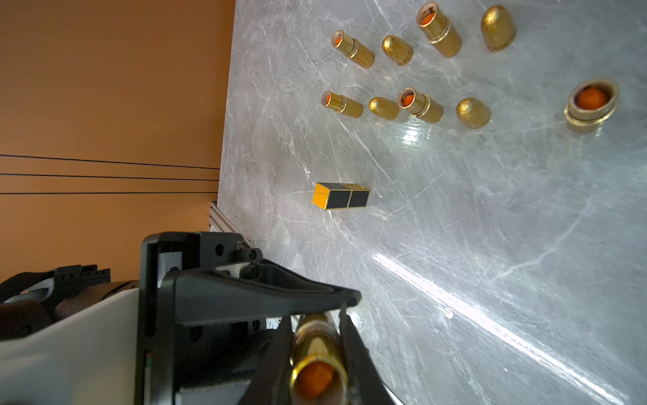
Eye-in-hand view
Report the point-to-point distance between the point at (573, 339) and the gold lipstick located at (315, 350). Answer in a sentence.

It comes to 215mm.

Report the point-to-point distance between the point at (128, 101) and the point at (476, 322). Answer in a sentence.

It comes to 746mm.

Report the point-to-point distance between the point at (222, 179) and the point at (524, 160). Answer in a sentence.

It comes to 651mm.

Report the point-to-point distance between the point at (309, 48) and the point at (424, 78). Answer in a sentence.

It comes to 213mm.

